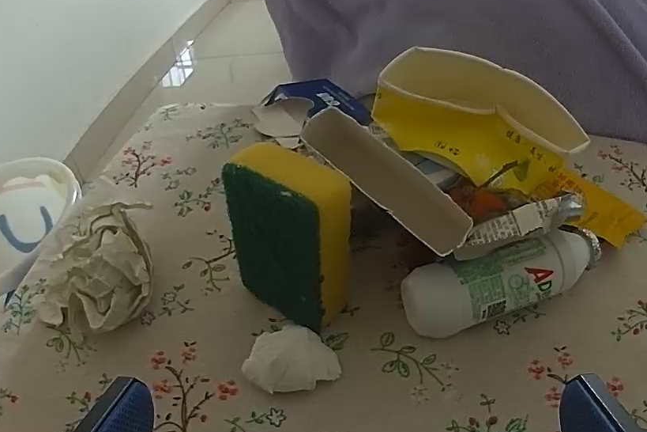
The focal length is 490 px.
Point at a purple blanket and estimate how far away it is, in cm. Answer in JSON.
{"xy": [552, 1], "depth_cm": 34.2}
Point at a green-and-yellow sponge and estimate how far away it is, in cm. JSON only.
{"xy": [287, 230], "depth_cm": 22.0}
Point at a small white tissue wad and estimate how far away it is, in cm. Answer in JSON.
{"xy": [289, 358], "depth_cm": 22.8}
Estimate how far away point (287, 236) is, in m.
0.22
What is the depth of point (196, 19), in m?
1.47
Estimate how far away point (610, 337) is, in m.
0.25
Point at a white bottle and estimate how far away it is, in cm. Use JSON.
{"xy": [498, 282], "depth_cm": 24.5}
